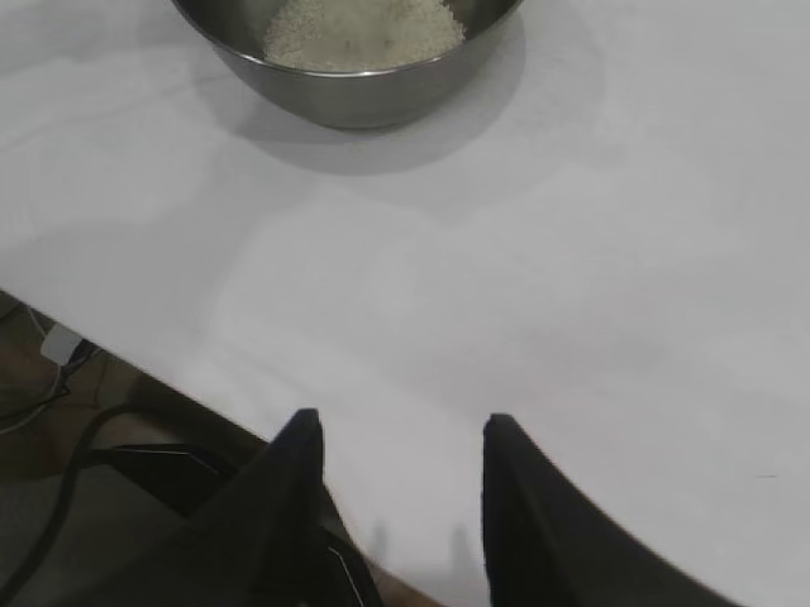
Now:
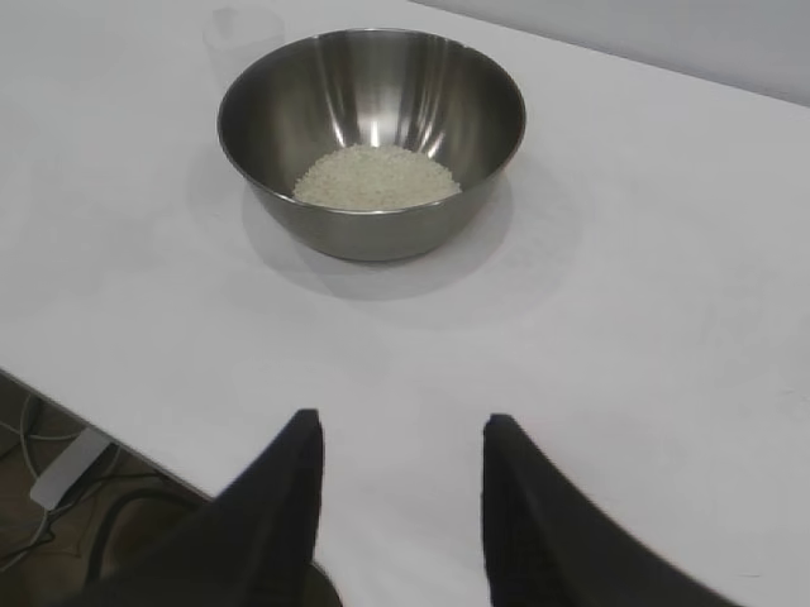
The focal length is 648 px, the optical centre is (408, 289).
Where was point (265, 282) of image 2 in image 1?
[238, 156]
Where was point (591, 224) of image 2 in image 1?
[619, 71]
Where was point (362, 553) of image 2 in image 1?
[360, 459]
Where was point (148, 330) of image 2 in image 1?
[111, 217]
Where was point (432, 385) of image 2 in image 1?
[432, 274]
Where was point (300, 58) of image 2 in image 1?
out of view
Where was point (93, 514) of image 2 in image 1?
[103, 370]
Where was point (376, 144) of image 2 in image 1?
out of view
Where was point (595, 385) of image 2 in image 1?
[614, 269]
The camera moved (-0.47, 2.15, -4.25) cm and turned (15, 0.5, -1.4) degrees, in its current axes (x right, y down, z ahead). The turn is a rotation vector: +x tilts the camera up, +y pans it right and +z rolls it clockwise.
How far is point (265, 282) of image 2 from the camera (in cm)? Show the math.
Match in image 1: (238, 156)
Lens distortion: small
With the camera's turn undone = (238, 156) rotated by (-15, -0.5, 1.4) degrees = (236, 323)
Parallax in y = 323 - 282 = 41 px
Pixels from centre = 323 - 289 = 34 px
Depth = (focal length * move down - pixels from centre * move ahead) / parallax = (648 * 2.15 - 34 * (-4.25)) / 41 = (1393.2 - (-144.5)) / 41 = 1537.7 / 41 = 37.5 cm
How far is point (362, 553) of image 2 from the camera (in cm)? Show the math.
Match in image 1: (360, 459)
Lens distortion: small
With the camera's turn undone = (360, 459) rotated by (-15, -0.5, 1.4) degrees = (342, 657)
Parallax in y = 657 - 553 = 104 px
Pixels from centre = 657 - 289 = 368 px
Depth = (focal length * move down - pixels from centre * move ahead) / parallax = (648 * 2.15 - 368 * (-4.25)) / 104 = (1393.2 - (-1564)) / 104 = 2957.2 / 104 = 28.4 cm
